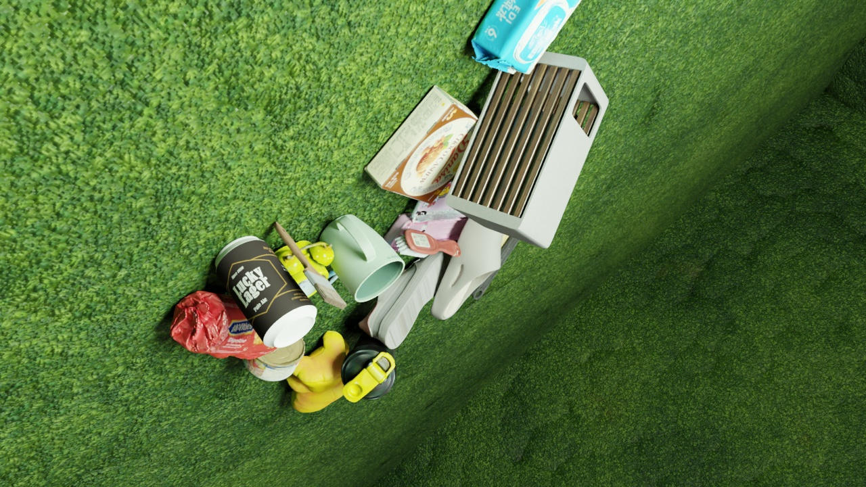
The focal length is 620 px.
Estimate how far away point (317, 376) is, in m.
1.130
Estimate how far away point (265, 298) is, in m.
0.704
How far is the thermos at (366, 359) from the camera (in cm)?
113.8
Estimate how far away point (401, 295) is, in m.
1.087
